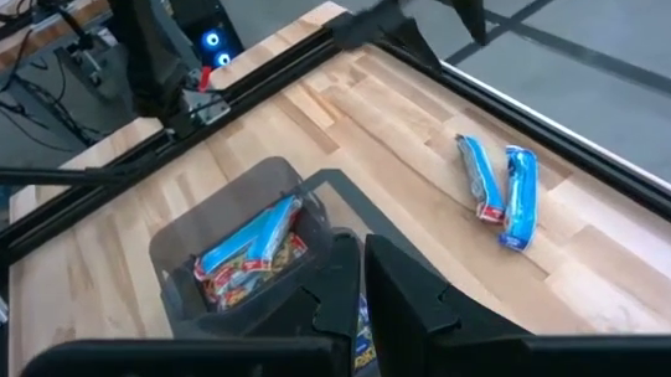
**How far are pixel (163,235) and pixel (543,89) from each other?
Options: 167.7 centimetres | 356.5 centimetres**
167.7 centimetres

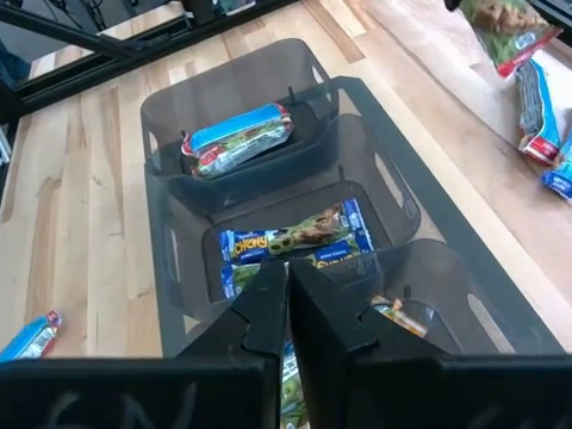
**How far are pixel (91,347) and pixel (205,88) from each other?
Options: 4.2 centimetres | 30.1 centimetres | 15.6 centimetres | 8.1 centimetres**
30.1 centimetres

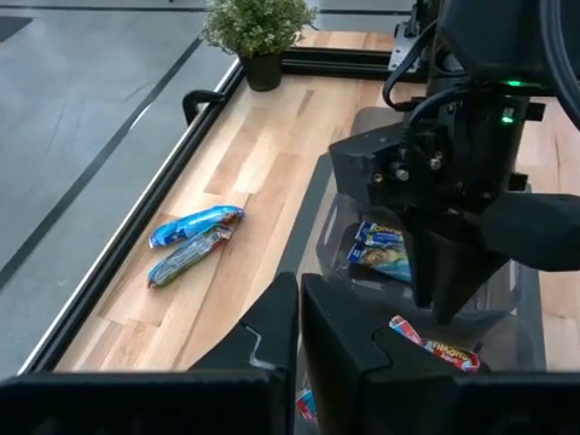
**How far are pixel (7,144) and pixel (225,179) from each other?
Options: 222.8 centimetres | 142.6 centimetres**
222.8 centimetres

